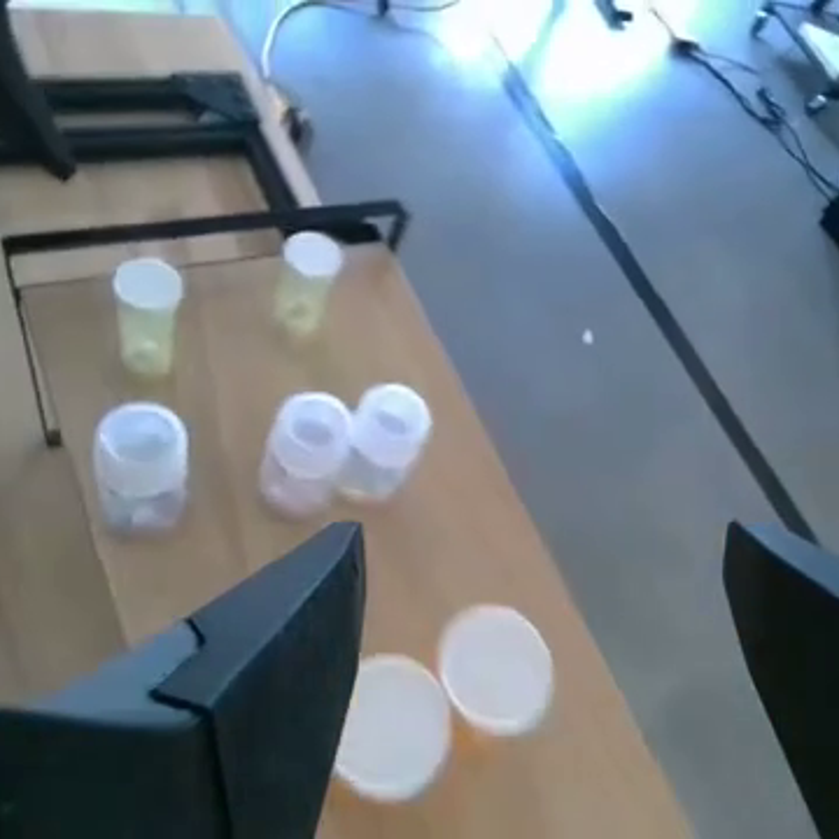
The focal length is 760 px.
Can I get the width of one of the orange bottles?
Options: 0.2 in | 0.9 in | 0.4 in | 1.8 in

1.8 in

